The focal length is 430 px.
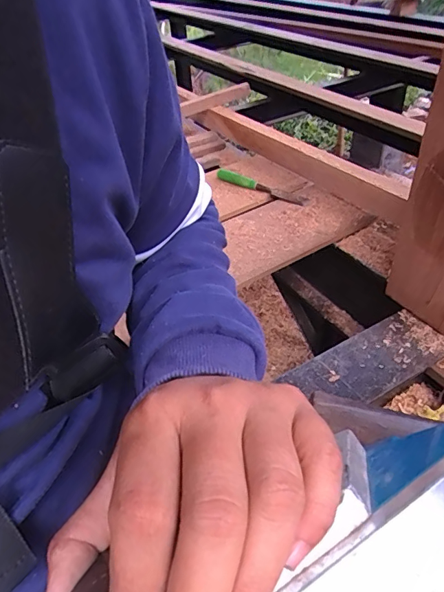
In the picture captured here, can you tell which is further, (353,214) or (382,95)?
(382,95)

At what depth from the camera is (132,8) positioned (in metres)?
0.21

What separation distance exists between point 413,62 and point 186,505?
2.34 m

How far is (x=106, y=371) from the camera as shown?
254mm

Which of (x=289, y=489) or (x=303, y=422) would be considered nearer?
(x=289, y=489)

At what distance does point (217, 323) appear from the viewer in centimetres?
26.0

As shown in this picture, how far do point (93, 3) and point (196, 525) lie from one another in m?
0.22

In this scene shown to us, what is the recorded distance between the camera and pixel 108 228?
0.718 ft

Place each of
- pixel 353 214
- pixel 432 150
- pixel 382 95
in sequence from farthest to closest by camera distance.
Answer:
pixel 382 95 → pixel 353 214 → pixel 432 150

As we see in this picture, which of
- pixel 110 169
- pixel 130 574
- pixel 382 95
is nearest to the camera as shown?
pixel 130 574

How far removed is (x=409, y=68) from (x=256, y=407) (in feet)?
7.42

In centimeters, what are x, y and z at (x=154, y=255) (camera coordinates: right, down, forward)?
(-5.2, -3.2, 33.7)

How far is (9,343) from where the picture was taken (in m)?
0.17

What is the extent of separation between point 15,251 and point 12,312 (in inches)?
0.97

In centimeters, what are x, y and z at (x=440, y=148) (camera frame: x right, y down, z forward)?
(26.8, -18.1, 53.0)

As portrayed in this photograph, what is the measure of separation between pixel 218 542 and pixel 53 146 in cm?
17.0

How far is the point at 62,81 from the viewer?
193 mm

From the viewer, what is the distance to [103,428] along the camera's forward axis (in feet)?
0.89

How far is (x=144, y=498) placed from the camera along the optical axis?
0.13 meters

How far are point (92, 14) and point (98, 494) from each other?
215mm

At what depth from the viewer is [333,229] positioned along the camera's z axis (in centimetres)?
85.5

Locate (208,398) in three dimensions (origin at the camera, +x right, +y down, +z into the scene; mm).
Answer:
(-5, 39, 166)

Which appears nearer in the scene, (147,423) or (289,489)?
(289,489)
